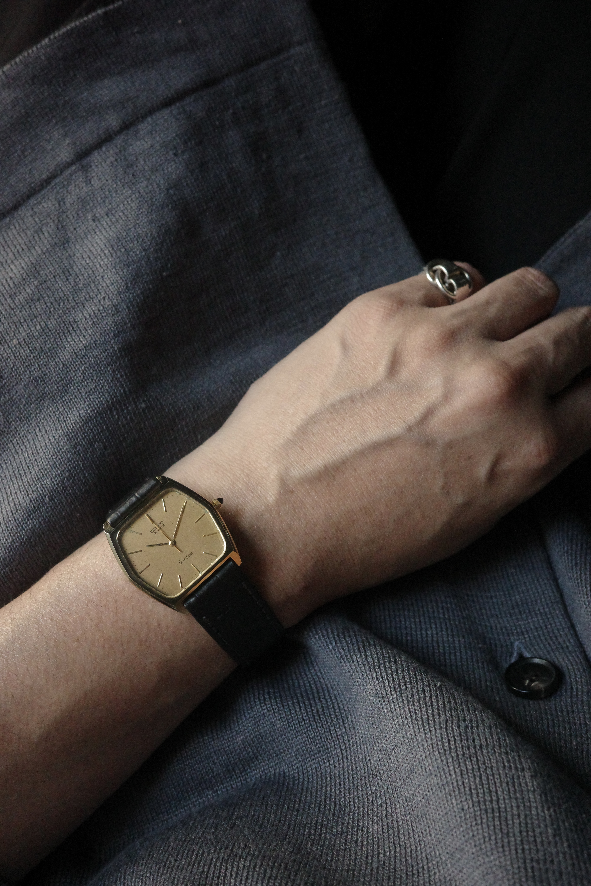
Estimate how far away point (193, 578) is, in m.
0.282
